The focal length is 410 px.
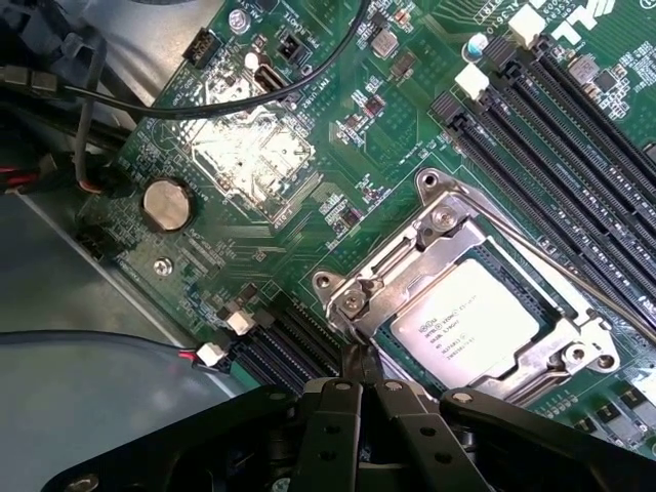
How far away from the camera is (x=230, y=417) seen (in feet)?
0.31

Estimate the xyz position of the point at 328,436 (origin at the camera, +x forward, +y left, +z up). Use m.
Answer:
(0.085, 0.000, -0.039)

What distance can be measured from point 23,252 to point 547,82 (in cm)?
19.4

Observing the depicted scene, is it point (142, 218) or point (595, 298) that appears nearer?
point (595, 298)

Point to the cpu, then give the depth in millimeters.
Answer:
(466, 324), 147 millimeters

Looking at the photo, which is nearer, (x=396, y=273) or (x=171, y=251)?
(x=396, y=273)

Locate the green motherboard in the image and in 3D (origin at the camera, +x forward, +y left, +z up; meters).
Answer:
[308,214], at (0.156, 0.007, 0.014)

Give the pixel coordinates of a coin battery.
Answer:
(166,204)

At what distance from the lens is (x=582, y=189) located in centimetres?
13.4

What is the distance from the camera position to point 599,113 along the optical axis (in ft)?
0.42

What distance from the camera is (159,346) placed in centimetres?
16.2

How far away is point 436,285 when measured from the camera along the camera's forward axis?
0.15m

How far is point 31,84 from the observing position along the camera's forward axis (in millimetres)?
114

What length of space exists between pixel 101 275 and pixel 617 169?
19.9 cm

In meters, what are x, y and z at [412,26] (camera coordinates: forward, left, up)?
(0.133, -0.028, 0.075)

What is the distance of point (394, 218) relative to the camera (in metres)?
0.15

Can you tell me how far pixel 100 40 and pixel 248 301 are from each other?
118 mm

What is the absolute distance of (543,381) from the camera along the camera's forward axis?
150 millimetres

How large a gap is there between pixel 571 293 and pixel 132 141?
17.8cm
